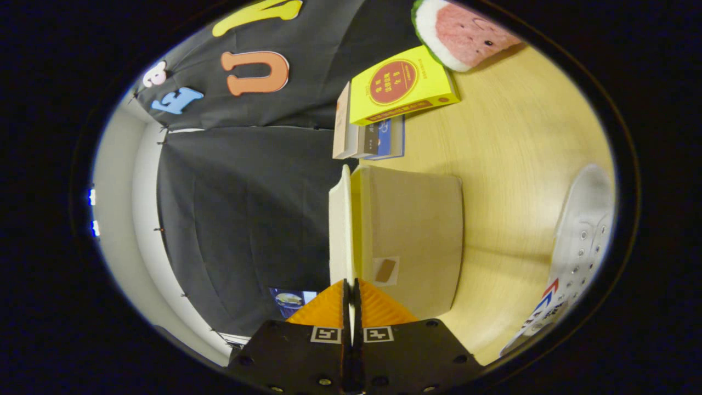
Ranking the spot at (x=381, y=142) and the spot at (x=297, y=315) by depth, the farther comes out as the spot at (x=381, y=142).
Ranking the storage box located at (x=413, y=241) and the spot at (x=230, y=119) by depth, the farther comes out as the spot at (x=230, y=119).
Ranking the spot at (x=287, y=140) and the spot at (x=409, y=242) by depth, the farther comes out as the spot at (x=287, y=140).
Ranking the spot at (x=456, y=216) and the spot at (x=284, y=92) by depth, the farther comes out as the spot at (x=284, y=92).
